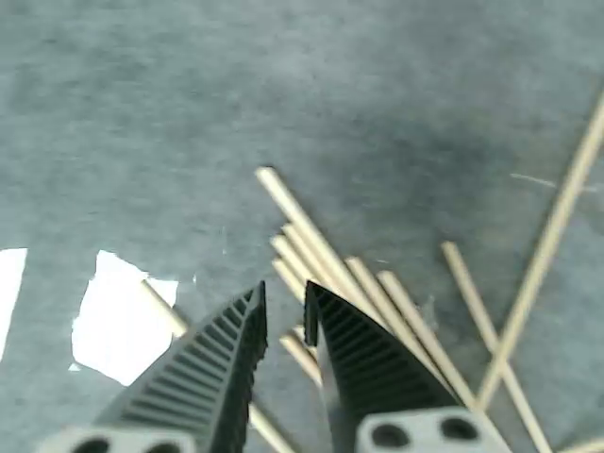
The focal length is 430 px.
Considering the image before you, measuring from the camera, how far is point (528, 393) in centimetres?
21.7

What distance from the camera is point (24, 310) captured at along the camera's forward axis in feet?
0.636

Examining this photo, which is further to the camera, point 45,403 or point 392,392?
point 45,403

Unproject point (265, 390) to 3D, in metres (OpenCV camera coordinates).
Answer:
(-0.017, 0.079, 0.207)

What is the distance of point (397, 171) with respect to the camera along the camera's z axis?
19.6 centimetres

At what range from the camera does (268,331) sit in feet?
0.666

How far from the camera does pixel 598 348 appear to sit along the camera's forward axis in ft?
0.708

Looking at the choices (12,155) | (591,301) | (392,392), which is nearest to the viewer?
(392,392)

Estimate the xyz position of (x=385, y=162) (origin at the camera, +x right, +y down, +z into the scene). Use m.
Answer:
(0.039, -0.030, 0.195)

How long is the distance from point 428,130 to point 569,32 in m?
0.077

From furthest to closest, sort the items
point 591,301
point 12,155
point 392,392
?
1. point 591,301
2. point 12,155
3. point 392,392

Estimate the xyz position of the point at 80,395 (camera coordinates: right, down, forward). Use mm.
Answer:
(-103, 79, 201)

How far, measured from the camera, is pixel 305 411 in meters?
0.210

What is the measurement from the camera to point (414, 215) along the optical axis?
0.655 feet

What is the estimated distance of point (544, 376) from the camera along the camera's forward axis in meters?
0.216

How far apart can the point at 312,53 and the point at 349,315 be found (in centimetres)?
12.4

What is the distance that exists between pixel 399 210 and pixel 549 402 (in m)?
0.128

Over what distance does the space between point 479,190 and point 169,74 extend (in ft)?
0.490

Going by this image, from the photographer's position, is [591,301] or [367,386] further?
[591,301]

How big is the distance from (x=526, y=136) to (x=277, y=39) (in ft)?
0.398

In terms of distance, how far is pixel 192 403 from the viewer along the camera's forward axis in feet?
0.271

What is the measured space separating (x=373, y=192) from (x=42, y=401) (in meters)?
0.183
